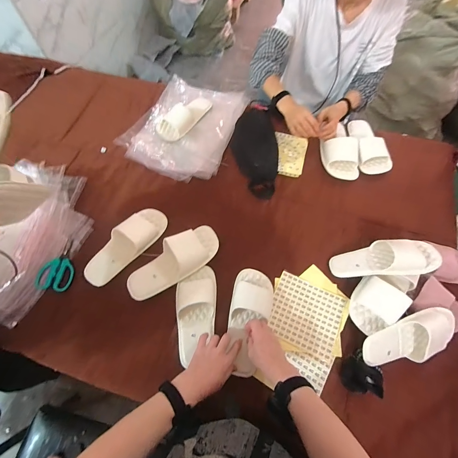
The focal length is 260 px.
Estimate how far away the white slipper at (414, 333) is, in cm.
56.9
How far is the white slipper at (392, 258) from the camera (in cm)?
63.8
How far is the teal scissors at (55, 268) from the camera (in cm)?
69.1
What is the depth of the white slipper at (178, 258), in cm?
67.0
